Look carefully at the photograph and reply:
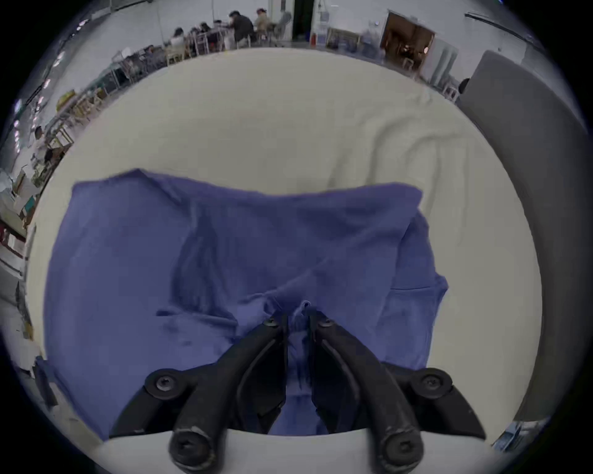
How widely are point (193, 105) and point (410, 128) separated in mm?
409

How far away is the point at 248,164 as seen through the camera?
0.17 m

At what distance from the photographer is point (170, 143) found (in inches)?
7.33

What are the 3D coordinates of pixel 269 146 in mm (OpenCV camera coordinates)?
(-30, -104, 183)

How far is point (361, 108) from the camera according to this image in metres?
0.24

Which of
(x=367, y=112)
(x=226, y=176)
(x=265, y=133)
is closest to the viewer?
(x=226, y=176)

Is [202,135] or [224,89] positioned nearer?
[202,135]

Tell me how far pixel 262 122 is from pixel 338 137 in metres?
0.10

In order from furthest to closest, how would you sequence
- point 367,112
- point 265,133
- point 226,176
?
point 367,112, point 265,133, point 226,176

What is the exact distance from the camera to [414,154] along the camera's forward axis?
0.664ft

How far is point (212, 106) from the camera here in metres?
0.23

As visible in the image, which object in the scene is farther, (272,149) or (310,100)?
(310,100)

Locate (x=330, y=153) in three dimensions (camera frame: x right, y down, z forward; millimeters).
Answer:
(40, -97, 186)

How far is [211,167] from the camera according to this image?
167 mm

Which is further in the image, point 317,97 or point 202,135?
point 317,97

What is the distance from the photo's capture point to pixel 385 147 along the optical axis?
0.672 ft

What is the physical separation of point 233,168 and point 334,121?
159 mm

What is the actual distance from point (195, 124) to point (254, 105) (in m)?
0.10

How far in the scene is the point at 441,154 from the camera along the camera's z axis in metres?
0.22

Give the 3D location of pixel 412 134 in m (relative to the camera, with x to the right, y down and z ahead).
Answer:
(0.201, -0.178, 0.227)

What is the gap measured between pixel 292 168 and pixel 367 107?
0.23m

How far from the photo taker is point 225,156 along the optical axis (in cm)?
17.4

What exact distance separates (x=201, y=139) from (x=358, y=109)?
25.9 centimetres
